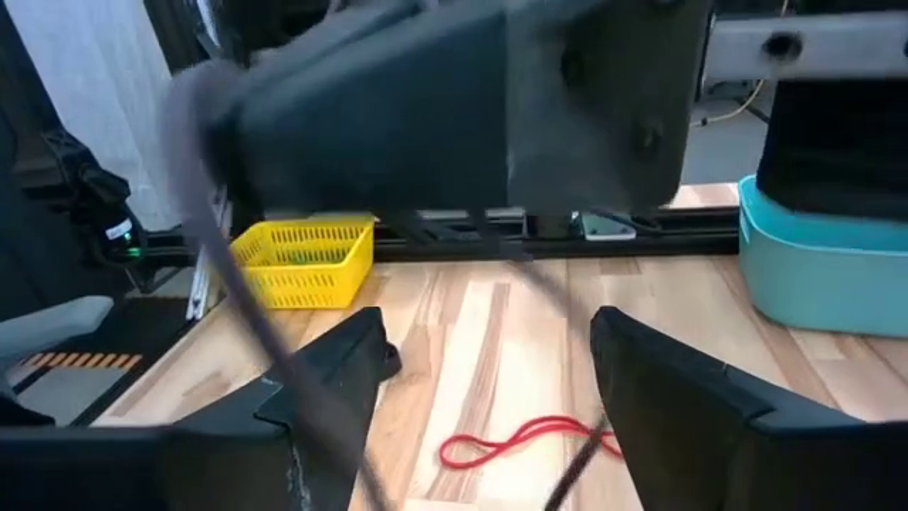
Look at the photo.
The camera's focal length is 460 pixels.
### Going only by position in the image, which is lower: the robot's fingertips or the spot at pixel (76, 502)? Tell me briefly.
The spot at pixel (76, 502) is lower in the image.

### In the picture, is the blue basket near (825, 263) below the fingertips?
No.

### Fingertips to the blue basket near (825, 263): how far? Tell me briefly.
The blue basket near (825, 263) sits 0.317m from the gripper's fingertips.

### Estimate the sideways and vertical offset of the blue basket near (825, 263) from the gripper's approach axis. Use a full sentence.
It's 0.243m to the right and 0.061m down in the gripper's frame.

